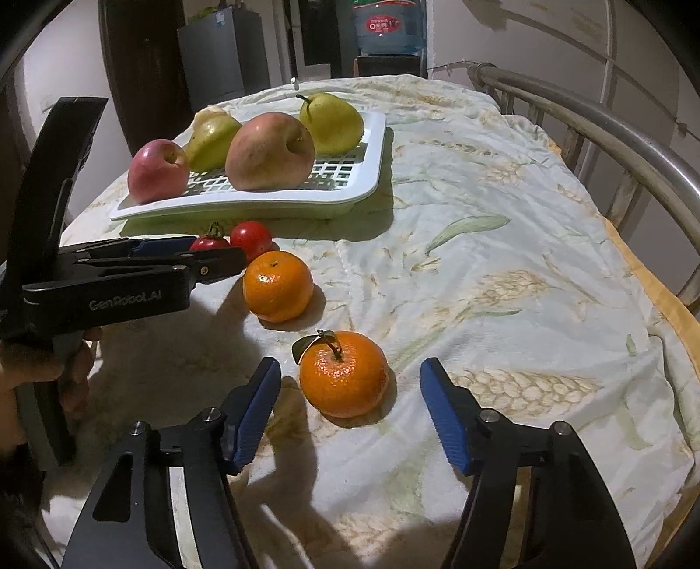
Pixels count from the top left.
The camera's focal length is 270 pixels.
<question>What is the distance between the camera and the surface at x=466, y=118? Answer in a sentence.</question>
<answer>From the lens, the surface at x=466, y=118 is about 14.9 inches away.</answer>
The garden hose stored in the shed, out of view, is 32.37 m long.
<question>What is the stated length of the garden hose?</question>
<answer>32.37 m</answer>
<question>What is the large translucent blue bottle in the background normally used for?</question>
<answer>Holding drinking water</answer>
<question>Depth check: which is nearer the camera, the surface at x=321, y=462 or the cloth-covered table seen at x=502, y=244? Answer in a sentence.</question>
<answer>In the comparison between the surface at x=321, y=462 and the cloth-covered table seen at x=502, y=244, the closer to the camera is the surface at x=321, y=462.</answer>
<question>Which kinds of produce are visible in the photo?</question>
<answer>Apples, pears, mandarins and small tomatoes</answer>
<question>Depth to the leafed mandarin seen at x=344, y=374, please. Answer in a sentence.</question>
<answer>The depth of the leafed mandarin seen at x=344, y=374 is 4.0 inches.</answer>
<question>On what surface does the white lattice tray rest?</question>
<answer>The white lattice tray rests on a patterned cloth.</answer>
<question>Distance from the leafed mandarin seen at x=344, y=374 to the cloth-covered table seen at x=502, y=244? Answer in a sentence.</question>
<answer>Measured in 3D, the distance from the cloth-covered table seen at x=502, y=244 to the leafed mandarin seen at x=344, y=374 is 6.1 inches.</answer>
